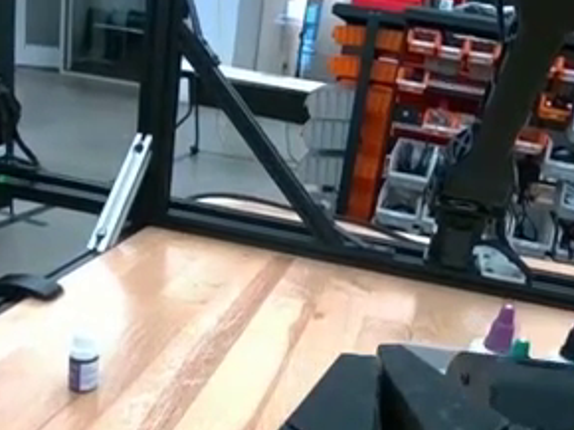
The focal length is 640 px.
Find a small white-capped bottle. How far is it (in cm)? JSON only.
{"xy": [84, 351], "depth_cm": 42.9}
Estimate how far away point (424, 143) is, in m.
2.403
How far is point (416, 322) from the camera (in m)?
0.617
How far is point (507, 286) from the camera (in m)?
0.712
